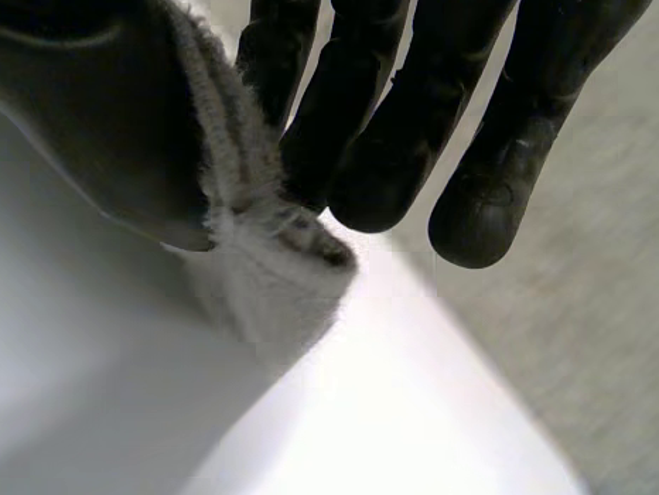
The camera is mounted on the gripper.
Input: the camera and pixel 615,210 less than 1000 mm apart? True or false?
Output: True
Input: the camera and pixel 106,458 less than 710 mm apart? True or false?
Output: True
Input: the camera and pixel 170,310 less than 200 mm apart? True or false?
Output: False
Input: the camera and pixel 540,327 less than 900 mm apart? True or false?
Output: True
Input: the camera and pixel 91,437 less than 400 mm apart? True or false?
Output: True
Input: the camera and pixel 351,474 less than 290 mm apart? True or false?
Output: False
